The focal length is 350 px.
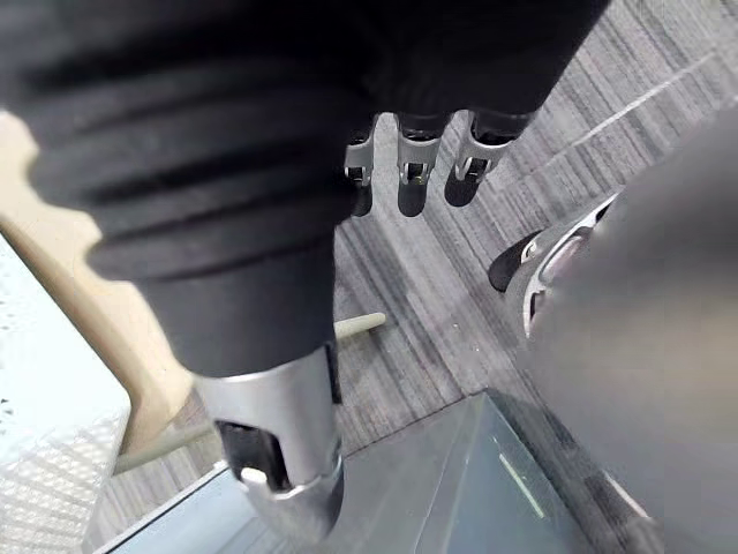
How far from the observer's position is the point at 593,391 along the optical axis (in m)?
0.125

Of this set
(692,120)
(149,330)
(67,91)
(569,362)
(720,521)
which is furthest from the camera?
(692,120)

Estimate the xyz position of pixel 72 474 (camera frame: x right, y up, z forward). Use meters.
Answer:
(-0.219, -0.142, 0.265)

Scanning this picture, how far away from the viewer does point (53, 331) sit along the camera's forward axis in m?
0.307

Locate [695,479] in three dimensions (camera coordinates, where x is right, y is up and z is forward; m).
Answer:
(0.094, -0.053, 0.096)

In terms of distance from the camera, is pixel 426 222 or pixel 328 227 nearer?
pixel 328 227

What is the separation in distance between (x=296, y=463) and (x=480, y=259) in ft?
1.864

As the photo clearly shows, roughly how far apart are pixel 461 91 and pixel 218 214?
0.054 m

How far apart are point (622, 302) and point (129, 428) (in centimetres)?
35.0

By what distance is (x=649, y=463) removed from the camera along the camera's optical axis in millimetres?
108

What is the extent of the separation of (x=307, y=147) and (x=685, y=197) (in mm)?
126

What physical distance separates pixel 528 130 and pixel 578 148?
77 mm

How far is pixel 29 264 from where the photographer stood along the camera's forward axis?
1.092 ft

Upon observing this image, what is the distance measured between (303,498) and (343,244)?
601 millimetres

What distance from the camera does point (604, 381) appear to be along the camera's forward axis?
120mm

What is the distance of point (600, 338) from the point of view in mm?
122

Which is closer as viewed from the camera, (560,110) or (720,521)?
(720,521)

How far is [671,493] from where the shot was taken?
0.341 feet

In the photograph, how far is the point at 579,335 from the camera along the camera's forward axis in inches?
5.25

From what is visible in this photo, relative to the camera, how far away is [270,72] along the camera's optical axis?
0.132 feet

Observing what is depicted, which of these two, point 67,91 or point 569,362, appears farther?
point 569,362

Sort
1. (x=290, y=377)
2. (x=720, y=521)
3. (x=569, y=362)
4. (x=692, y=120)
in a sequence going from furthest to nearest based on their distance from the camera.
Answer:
1. (x=692, y=120)
2. (x=569, y=362)
3. (x=720, y=521)
4. (x=290, y=377)

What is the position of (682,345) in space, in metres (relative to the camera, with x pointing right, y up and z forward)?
(0.089, -0.016, 0.097)
